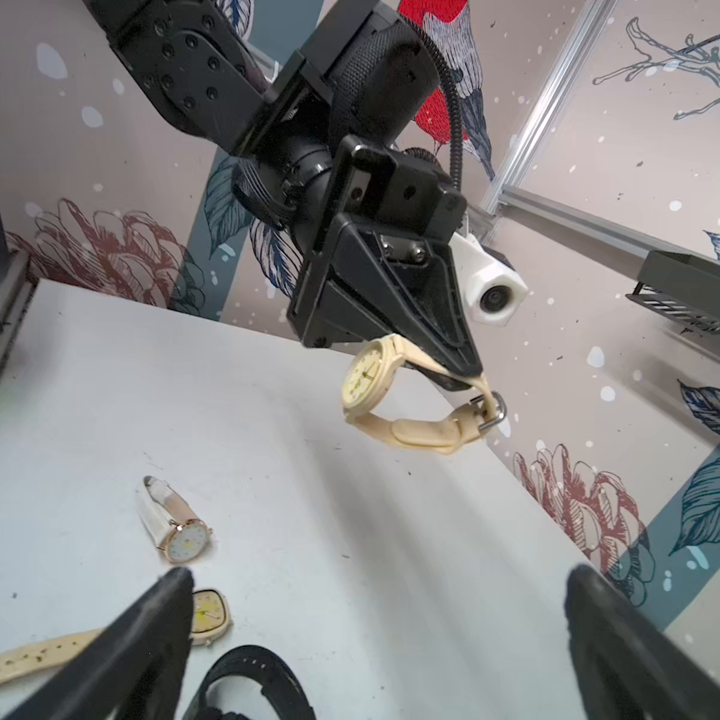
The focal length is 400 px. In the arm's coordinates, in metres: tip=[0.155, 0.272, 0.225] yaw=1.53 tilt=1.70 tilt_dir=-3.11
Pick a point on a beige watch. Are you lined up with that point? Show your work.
Beige watch: pixel (386, 353)
Spot straight below the gripper: below the image
Offset right in the image ≈ -0.011 m
Offset up in the image ≈ 0.084 m
Image right, in the arm's axes = (cos(yaw), sin(yaw)) = (cos(1.53), sin(1.53)) = (0.041, 0.999)
Image up, in the arm's axes = (-sin(yaw), cos(yaw)) = (-0.999, 0.041)
Move = offset right × image right + offset up × image up = -0.011 × (0.041, 0.999) + 0.084 × (-0.999, 0.041) = (-0.084, -0.008) m
New position = tip + move = (0.155, 0.272) + (-0.084, -0.008) = (0.071, 0.264) m
Length of the move = √((-0.084)² + (-0.008)²) = 0.084 m
Lined up (within 0.02 m)? 0.084 ≥ 0.02, so no
